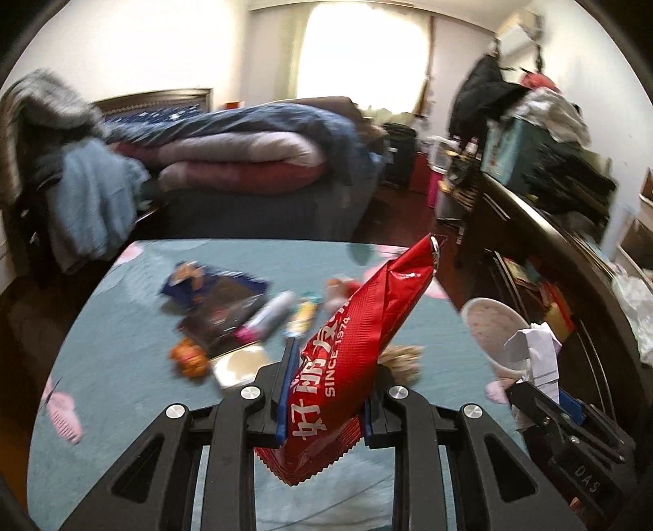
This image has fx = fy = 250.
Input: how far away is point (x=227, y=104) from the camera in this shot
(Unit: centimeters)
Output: 237
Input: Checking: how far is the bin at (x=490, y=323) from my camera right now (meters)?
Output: 0.52
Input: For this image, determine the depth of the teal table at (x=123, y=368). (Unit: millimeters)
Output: 200
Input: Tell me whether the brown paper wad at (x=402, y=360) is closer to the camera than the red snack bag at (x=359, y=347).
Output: no
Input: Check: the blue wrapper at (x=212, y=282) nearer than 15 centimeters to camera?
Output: no
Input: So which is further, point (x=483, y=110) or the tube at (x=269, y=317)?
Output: point (x=483, y=110)
